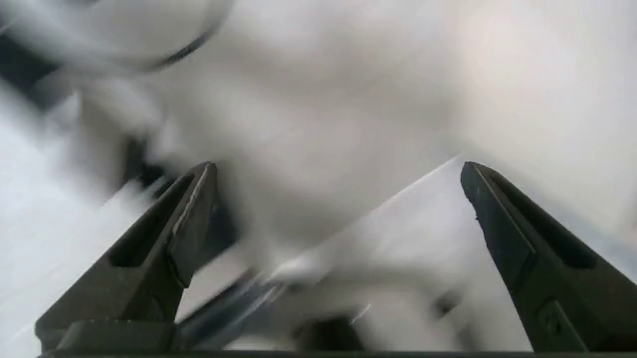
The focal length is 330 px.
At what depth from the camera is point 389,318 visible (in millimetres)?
530

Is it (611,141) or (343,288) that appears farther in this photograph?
(343,288)

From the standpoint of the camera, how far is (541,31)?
0.421m

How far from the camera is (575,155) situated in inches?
19.11

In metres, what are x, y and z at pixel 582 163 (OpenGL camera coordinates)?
(0.401, 0.022, -0.482)

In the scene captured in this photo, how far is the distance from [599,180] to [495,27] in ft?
0.903

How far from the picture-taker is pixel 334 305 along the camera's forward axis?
56.6cm

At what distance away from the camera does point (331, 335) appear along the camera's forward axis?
0.540 metres

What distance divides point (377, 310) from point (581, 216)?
384 millimetres

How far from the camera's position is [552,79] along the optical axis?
447mm

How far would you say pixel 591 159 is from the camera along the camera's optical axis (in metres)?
0.465

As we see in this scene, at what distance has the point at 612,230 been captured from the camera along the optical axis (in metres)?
0.509

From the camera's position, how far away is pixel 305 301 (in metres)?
0.589

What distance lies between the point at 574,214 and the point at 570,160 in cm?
12.1

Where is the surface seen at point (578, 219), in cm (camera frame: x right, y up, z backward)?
(45.7, -7.1, -55.7)

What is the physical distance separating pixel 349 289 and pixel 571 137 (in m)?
0.425

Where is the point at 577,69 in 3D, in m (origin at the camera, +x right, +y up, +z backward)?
(0.334, 0.140, -0.409)

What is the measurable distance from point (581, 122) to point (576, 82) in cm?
6.3

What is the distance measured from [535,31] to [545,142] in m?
0.189
